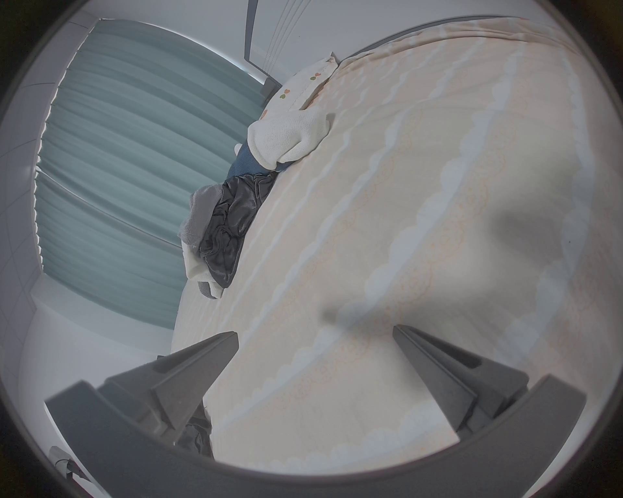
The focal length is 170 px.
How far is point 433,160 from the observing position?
9.7 centimetres

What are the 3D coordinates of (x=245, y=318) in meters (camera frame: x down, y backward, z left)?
(0.097, -0.217, 0.093)

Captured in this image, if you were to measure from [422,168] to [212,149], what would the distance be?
1607mm

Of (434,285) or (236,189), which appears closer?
(434,285)

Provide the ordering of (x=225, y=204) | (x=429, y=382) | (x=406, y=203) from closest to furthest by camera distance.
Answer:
(x=429, y=382) < (x=406, y=203) < (x=225, y=204)

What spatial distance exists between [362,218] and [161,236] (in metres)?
1.985

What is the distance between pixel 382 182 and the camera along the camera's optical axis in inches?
5.05

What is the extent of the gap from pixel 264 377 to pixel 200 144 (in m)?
1.640

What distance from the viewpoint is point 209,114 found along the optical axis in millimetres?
996

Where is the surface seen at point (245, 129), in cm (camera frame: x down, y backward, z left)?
(-101.4, -118.2, 55.2)

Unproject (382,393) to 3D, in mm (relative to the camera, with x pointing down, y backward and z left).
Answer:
(81, -72, -40)

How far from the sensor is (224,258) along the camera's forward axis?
0.323 meters

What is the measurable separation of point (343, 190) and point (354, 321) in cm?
12.2

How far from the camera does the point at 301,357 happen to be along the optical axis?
12.3cm

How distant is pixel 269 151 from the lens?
0.898ft

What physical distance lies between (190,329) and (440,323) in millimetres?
707

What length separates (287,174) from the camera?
310 millimetres

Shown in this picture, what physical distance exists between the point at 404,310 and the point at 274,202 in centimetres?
27.5

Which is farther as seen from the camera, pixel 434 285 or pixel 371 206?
pixel 371 206

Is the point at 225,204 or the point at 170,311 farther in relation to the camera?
the point at 170,311

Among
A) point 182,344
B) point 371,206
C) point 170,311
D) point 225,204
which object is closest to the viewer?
point 371,206

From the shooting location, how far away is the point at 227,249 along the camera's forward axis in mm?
339

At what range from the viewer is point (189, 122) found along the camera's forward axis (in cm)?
96.6
